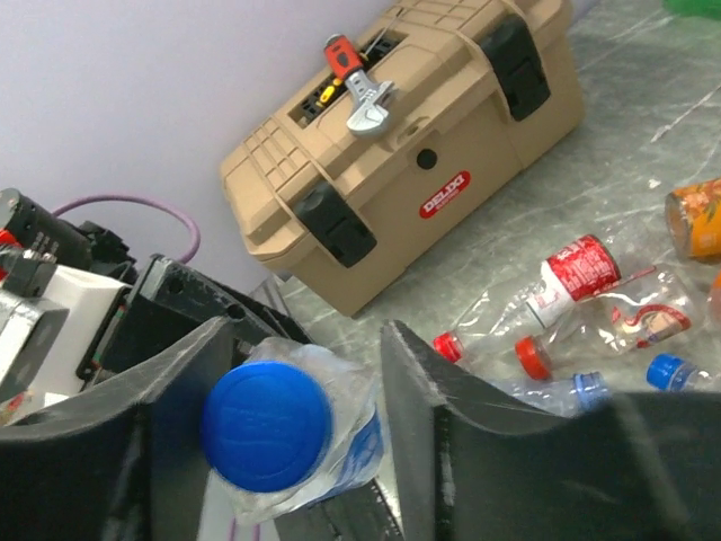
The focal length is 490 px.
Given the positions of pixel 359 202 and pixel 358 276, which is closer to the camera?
pixel 359 202

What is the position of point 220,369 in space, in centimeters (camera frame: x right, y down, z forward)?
(-4.1, 2.9, 14.0)

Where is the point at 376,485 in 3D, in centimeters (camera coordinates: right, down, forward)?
(1.6, 22.3, 51.1)

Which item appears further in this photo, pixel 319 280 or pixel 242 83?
pixel 242 83

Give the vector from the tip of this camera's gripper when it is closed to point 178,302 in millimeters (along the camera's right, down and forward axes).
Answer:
(-71, -3, 79)

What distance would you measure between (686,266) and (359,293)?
1.145 ft

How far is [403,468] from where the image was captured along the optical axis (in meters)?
0.118

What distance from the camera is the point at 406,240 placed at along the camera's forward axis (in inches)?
24.67

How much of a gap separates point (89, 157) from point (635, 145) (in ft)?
2.240

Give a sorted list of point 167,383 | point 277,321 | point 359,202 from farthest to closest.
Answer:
point 359,202 > point 277,321 > point 167,383

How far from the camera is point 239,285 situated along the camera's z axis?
82.3 centimetres

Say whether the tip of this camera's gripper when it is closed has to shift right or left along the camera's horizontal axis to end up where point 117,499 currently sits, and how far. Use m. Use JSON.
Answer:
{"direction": "left", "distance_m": 0.020}

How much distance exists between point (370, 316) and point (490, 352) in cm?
18.8

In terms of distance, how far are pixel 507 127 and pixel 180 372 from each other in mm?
563

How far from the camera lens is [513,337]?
493 millimetres

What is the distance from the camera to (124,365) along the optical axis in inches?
8.78

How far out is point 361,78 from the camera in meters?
0.549

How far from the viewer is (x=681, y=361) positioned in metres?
0.402

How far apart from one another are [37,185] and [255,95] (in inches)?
12.45

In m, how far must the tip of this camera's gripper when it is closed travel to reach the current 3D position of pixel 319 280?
0.442

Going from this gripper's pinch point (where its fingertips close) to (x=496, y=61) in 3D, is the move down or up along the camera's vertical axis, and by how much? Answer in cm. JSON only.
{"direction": "up", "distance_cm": 23.4}

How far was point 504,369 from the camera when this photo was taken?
1.685ft

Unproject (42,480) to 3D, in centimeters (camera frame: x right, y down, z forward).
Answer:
(-3.5, 2.3, 5.1)

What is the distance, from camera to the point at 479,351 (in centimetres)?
51.8

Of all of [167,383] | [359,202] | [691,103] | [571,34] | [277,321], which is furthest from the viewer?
[571,34]

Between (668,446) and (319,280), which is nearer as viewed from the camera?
(668,446)

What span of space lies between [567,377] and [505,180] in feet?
0.910
